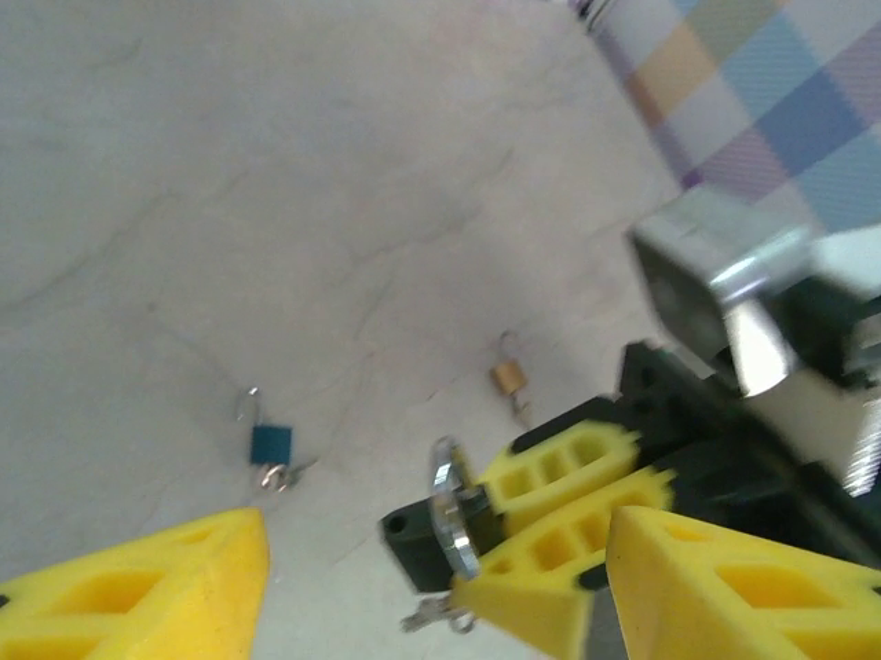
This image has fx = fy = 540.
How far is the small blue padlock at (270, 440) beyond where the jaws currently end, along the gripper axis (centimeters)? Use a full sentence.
The gripper's remaining advance to be level with the small blue padlock at (270, 440) is 20.6 centimeters.
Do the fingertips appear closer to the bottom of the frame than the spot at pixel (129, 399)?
Yes.
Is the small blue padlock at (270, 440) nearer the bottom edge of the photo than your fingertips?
No.
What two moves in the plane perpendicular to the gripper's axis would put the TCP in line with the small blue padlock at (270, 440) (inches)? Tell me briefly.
You'd move 4.0 inches to the left and 5.4 inches down.
